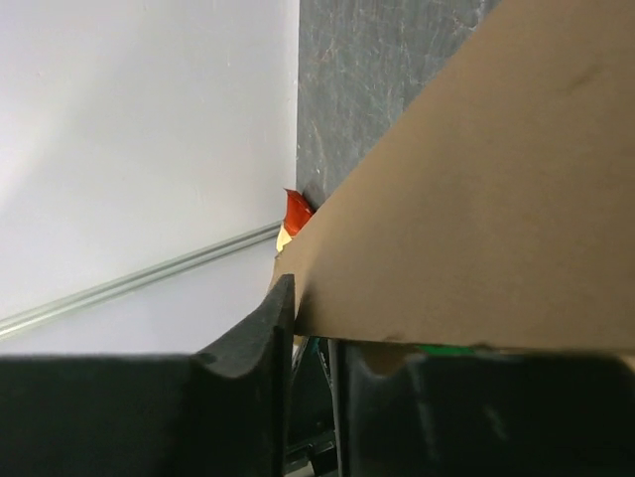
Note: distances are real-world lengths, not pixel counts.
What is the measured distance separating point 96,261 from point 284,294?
82.2 cm

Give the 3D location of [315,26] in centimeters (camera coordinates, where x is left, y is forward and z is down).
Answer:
(0.1, 50.5, -27.8)

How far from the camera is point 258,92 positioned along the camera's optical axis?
25.52 inches

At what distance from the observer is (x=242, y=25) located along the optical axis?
0.546m

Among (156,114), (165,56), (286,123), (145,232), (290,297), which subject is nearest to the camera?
(290,297)

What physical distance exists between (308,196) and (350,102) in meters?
0.312

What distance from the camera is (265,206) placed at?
90.8 cm

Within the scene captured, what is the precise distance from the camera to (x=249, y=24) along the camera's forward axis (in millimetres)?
550

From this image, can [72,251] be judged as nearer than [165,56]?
No

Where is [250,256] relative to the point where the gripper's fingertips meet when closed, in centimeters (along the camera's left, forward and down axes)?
(16.0, 81.4, 2.6)

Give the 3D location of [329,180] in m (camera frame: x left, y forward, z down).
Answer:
(-0.023, 0.646, -0.098)

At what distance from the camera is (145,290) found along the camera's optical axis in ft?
2.953

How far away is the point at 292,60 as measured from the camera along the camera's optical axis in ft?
2.001

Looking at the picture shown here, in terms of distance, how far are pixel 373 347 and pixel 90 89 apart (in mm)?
597

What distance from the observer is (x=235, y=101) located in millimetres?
644

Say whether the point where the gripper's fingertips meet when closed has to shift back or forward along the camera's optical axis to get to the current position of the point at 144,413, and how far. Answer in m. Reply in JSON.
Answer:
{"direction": "back", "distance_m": 0.118}

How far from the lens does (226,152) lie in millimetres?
724

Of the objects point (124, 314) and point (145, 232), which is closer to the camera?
point (145, 232)

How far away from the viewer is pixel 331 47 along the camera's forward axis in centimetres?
48.2

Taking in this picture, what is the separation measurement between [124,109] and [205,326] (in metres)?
0.487

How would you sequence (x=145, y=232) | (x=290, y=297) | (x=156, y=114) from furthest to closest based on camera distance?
(x=145, y=232) → (x=156, y=114) → (x=290, y=297)

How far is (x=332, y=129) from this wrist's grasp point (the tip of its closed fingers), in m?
0.456

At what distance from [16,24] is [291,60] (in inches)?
13.80

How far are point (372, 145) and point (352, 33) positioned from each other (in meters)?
0.127

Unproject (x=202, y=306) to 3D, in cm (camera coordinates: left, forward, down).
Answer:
(25.9, 88.9, 15.4)

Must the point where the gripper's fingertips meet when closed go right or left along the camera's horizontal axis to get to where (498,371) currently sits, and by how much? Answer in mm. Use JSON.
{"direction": "right", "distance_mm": 18}
